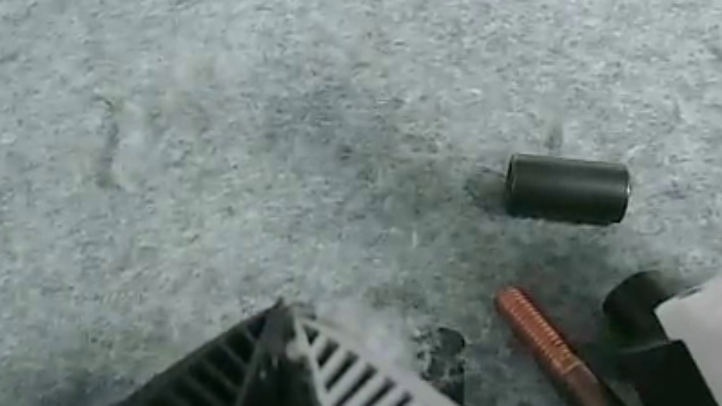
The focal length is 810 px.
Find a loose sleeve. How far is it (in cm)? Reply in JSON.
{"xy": [566, 191], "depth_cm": 23.9}
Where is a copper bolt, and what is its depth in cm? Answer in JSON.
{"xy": [601, 403], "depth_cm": 19.9}
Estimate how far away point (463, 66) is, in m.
0.30
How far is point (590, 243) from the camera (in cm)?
24.2
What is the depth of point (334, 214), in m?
0.25
